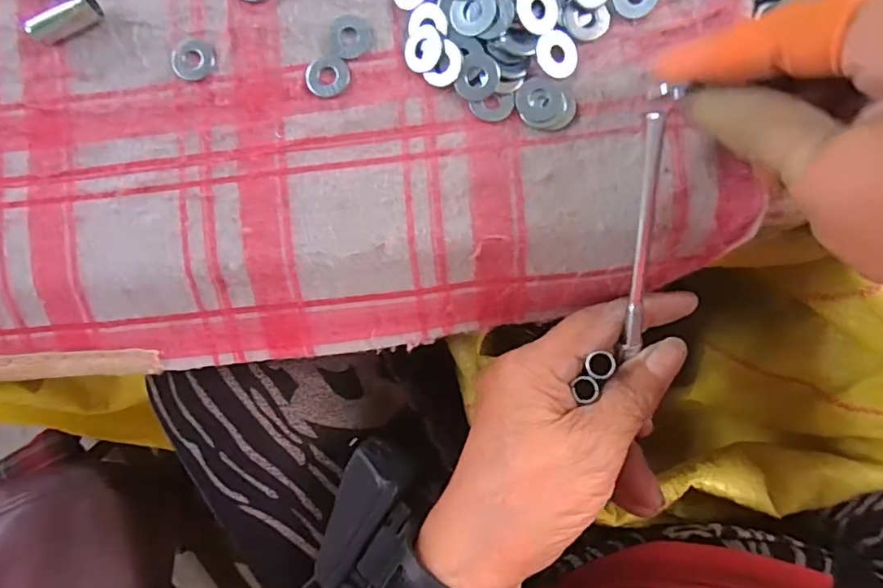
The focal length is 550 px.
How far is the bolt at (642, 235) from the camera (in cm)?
22.2
